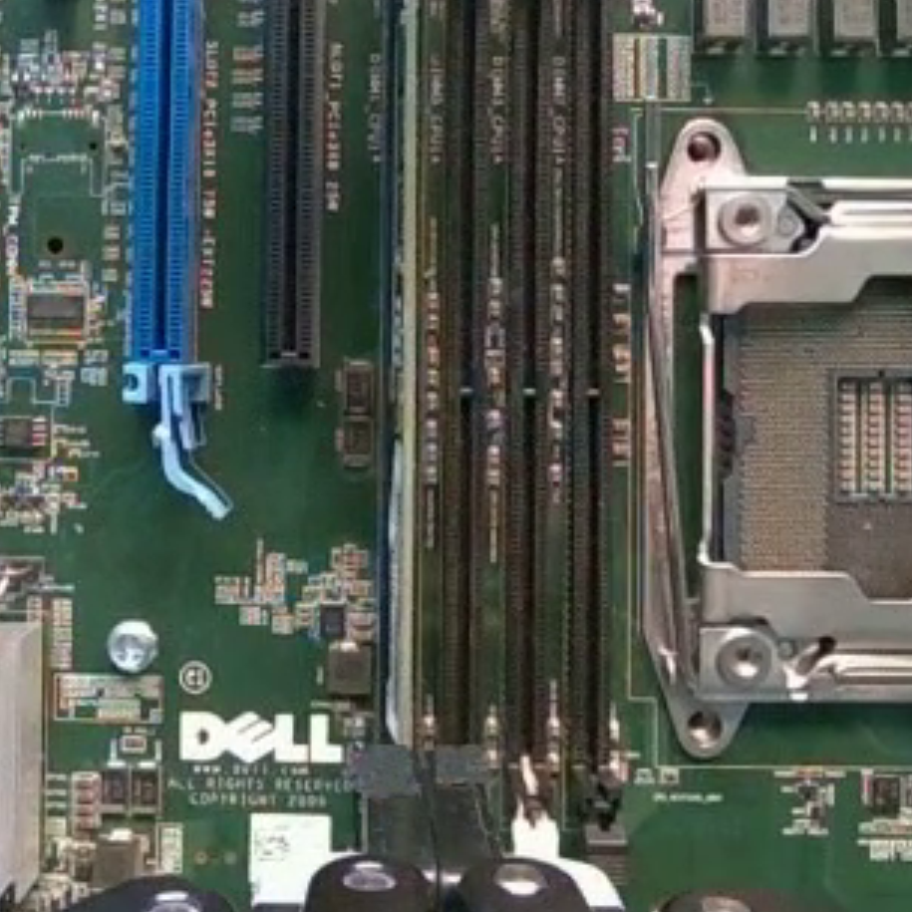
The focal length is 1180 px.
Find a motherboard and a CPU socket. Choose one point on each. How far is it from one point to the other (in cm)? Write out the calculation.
Motherboard: at (509, 192), depth ≈ 19.6 cm
CPU socket: at (883, 464), depth ≈ 19.2 cm
Offset in the image plane ≈ 7.6 cm
Depth offset = 19.6 − 19.2 = 0.4 cm
Distance = √(offset in the image plane² + depth offset²) = √(7.6² + 0.4²) = 7.6 cm
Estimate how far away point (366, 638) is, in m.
0.194
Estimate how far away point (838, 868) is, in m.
0.191
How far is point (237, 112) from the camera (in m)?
0.198
